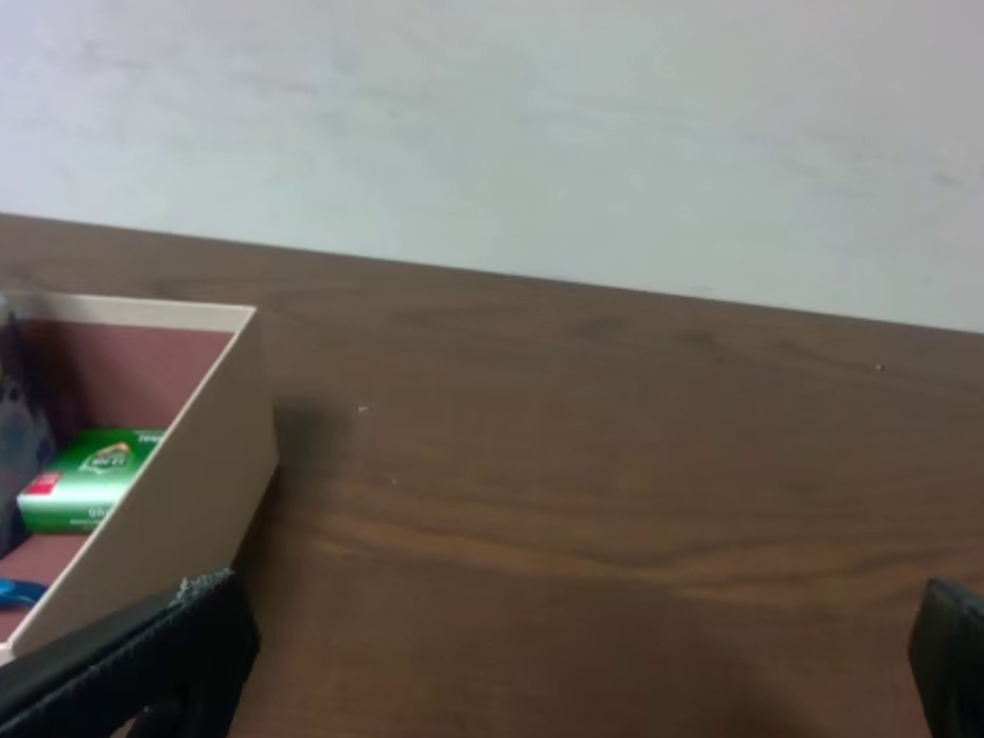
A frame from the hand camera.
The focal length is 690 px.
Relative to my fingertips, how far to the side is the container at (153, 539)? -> 0.142 meters left
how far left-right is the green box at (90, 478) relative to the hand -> 0.215 meters left
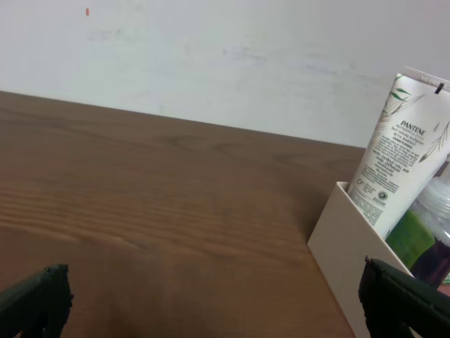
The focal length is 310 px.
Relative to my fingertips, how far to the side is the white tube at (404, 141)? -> 0.166 meters right
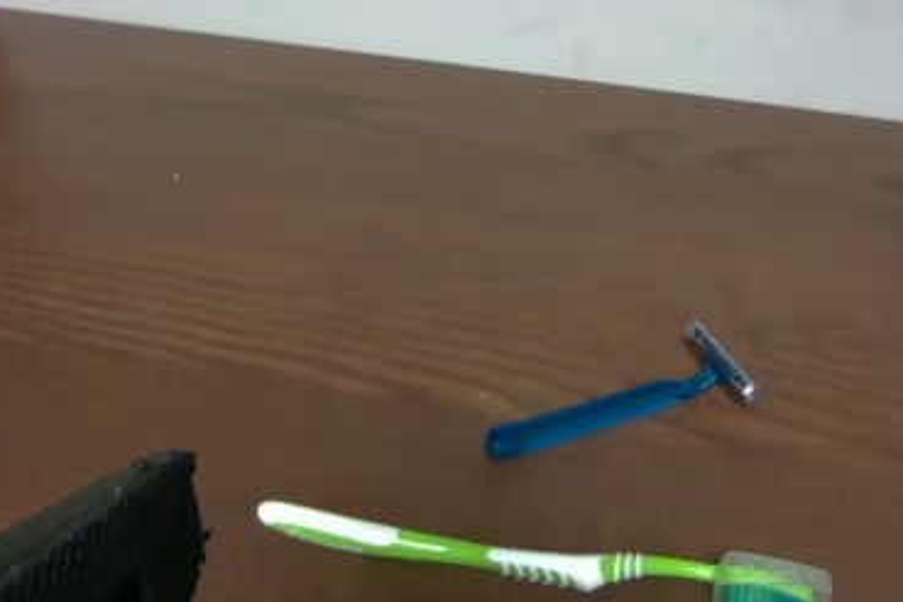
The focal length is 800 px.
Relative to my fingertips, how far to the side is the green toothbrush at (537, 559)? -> 0.007 meters left
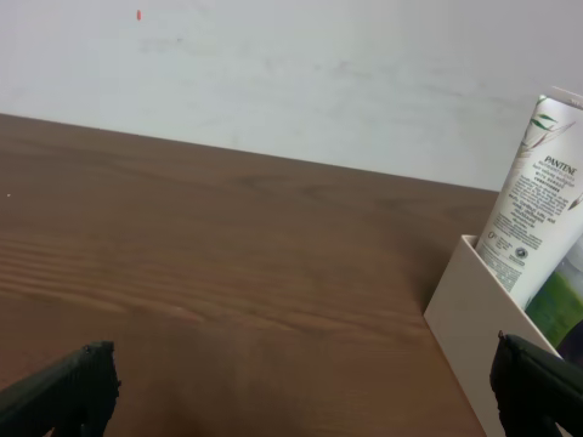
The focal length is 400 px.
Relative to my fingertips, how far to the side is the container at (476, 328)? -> 0.132 meters right
